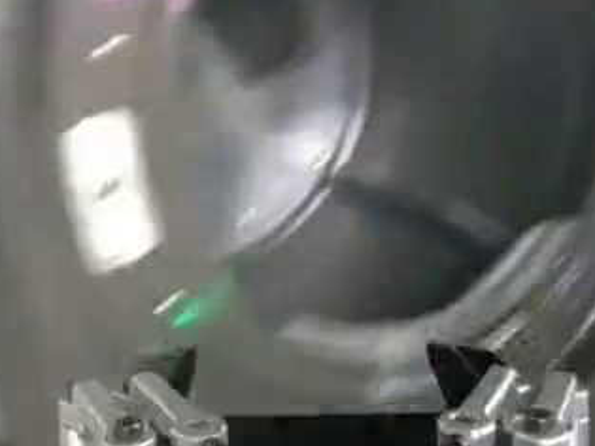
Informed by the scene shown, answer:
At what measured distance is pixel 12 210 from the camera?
349mm

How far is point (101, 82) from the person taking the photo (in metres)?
0.34

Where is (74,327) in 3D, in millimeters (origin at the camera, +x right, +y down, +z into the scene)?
(-135, 63, 376)

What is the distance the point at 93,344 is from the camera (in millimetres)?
381

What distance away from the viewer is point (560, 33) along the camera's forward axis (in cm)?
50.8

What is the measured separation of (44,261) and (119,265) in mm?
43

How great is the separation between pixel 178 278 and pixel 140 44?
0.14 m

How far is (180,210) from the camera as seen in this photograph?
371 millimetres

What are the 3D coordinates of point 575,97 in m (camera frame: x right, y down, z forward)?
(0.237, -0.107, 0.532)

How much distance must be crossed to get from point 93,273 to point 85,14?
14.6 centimetres

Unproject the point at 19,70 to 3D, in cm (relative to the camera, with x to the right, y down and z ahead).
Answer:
(-14.5, -8.0, 32.2)

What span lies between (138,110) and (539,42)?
34.1cm

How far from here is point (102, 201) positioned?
0.36m

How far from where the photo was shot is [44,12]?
31.7 cm

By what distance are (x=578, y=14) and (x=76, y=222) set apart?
0.41 meters

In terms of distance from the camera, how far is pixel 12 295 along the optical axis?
1.207 ft

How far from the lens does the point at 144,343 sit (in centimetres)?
38.6
